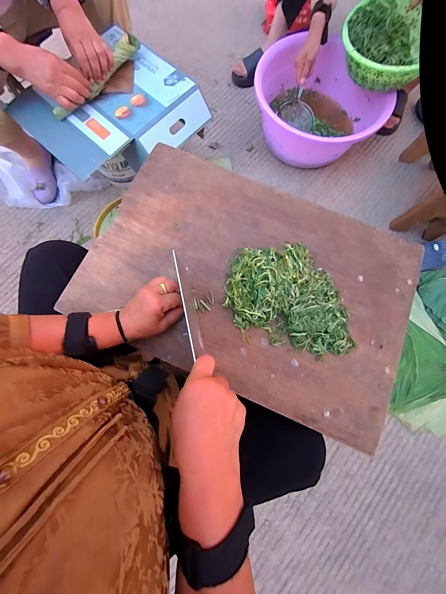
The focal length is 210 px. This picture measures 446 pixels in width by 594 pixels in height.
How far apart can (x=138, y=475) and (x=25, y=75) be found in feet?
2.753

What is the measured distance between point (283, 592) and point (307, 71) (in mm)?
1632

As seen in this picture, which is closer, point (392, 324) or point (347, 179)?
point (392, 324)

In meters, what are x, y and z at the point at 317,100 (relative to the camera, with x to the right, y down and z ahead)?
(0.403, -0.833, 0.902)

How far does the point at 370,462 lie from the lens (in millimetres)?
684

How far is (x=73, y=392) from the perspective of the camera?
0.667 feet

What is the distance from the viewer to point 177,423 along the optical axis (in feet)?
0.710

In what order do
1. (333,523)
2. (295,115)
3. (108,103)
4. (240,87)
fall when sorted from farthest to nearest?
1. (240,87)
2. (295,115)
3. (333,523)
4. (108,103)

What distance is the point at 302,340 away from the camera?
0.363 meters

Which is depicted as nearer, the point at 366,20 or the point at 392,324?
the point at 392,324

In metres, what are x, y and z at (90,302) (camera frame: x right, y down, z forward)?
(-0.234, 0.010, 0.377)

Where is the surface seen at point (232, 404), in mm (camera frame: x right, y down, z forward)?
(11, 118, 234)

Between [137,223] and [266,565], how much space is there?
3.276 feet

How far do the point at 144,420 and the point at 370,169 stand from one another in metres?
1.179

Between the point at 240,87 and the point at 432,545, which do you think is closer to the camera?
the point at 432,545

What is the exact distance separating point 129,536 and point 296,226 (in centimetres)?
46.1

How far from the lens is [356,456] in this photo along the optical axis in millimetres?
682

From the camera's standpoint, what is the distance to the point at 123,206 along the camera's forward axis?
42.5cm

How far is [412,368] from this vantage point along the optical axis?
71.8 centimetres

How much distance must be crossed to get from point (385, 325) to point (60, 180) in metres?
1.067

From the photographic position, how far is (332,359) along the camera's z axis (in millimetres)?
370

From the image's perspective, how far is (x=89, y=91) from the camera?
1.871ft

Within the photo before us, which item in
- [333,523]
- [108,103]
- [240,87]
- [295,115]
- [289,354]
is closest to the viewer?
[289,354]
